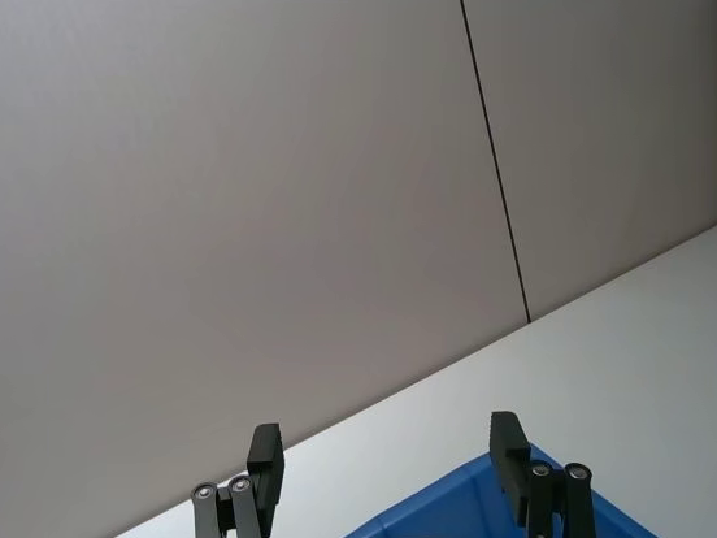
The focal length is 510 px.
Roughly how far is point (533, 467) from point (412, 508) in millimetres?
223

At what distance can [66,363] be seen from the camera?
1.556ft

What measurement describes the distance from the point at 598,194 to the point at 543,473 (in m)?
0.62

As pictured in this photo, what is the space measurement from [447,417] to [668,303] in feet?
1.06

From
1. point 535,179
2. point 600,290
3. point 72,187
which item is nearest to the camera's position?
point 72,187

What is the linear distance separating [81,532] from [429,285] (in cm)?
44.7

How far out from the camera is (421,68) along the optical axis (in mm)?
559

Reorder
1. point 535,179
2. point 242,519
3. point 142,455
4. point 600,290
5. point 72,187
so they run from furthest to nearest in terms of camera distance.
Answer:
point 600,290 > point 535,179 > point 142,455 > point 72,187 > point 242,519

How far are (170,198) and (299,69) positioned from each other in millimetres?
180

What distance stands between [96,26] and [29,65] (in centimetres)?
6.5

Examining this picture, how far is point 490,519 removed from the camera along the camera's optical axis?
1.244 feet

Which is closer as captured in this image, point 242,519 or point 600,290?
point 242,519

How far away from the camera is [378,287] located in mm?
588

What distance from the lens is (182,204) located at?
490mm

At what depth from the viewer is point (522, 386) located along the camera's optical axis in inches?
22.01

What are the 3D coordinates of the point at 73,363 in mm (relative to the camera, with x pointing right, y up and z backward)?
(-267, -88, -476)

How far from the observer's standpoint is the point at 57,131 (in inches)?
17.26

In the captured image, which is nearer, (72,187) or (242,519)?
(242,519)

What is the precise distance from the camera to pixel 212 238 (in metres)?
0.51

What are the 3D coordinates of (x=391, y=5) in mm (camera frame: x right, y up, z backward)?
(35, 278, -534)

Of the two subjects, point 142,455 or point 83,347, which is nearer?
point 83,347

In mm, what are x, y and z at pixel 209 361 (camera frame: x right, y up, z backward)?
(-153, -95, -528)

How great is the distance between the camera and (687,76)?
70.6cm
